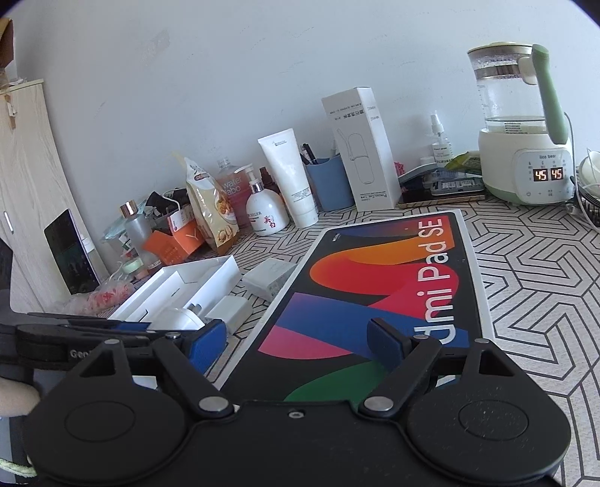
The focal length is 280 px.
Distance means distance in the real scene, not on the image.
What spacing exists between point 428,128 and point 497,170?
0.206 m

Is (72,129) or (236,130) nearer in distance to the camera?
(236,130)

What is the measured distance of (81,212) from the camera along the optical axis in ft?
3.182

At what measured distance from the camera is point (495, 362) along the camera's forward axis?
2.74 inches

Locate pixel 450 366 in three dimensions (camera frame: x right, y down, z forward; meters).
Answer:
(0.053, 0.037, 0.081)

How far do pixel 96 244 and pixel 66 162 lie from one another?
1.360 feet

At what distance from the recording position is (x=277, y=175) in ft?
1.597

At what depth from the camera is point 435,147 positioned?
0.457 meters

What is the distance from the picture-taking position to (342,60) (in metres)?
0.453

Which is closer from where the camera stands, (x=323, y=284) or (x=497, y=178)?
(x=323, y=284)

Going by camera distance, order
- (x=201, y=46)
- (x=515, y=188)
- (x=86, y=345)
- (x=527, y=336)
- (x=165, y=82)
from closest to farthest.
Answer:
(x=86, y=345), (x=527, y=336), (x=515, y=188), (x=201, y=46), (x=165, y=82)

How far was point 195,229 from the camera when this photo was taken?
588 millimetres

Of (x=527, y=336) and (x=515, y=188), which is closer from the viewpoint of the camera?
(x=527, y=336)

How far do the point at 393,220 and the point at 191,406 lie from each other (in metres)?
0.305

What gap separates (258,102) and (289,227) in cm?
30.0

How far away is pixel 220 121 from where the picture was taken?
1.984 ft

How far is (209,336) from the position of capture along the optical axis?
0.114 metres

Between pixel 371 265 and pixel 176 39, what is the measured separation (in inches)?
29.59

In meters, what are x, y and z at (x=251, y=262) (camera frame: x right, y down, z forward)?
(-0.074, 0.002, 0.464)

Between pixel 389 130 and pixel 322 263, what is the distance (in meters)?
0.376

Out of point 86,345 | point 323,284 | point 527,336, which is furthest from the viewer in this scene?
point 323,284

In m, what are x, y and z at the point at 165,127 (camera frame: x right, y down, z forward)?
(-0.362, -0.374, 0.658)

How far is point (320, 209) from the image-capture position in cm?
58.4
